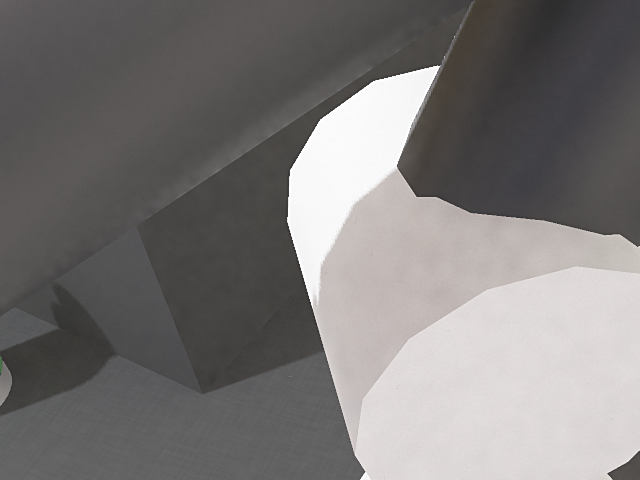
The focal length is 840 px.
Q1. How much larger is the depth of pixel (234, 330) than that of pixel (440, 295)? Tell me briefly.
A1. The difference in camera distance, pixel (234, 330) minus pixel (440, 295), is 310 millimetres.

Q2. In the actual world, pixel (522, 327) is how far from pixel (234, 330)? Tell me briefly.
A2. The straight-line distance between pixel (522, 327) and pixel (234, 330) is 326 millimetres.

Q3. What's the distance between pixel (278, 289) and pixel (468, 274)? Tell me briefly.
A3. A straight line from pixel (278, 289) to pixel (468, 274) would be 347 millimetres long.

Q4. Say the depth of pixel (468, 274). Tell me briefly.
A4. The range from the camera to pixel (468, 274) is 206 millimetres.

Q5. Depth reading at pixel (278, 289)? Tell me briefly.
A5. The depth of pixel (278, 289) is 547 millimetres.

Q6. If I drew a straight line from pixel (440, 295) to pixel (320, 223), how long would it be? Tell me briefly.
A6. A straight line from pixel (440, 295) to pixel (320, 223) would be 68 millimetres long.

